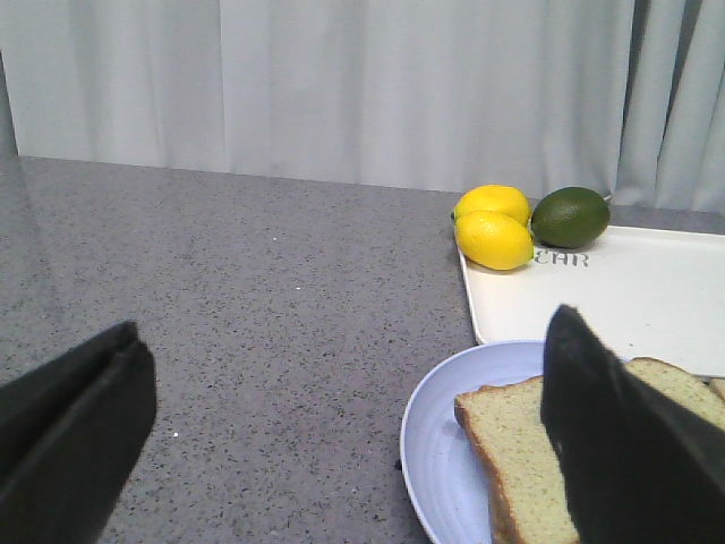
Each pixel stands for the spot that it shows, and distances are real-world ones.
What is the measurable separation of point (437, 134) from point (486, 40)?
4.95 inches

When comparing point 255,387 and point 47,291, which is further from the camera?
point 47,291

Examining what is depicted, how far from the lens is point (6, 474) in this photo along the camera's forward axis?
63 mm

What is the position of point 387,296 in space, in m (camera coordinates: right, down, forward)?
(0.023, 0.046, 0.515)

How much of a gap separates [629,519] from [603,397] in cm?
1.6

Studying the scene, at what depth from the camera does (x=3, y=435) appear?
64 mm

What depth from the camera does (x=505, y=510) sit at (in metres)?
0.299

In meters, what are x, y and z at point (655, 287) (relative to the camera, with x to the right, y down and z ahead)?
(0.288, 0.040, 0.553)

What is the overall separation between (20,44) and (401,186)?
1.679ft

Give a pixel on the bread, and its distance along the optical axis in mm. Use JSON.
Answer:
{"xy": [521, 465], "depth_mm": 325}

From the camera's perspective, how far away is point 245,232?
2.001 feet

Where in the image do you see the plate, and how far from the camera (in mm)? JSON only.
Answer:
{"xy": [442, 455], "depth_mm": 352}

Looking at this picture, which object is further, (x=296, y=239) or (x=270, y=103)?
(x=270, y=103)

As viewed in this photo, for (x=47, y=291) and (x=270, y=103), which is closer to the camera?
(x=47, y=291)

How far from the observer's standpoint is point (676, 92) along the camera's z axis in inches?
26.91

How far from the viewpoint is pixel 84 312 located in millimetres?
467

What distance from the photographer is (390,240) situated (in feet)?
2.013

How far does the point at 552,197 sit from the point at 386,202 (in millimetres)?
204

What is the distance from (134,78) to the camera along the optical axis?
708 millimetres
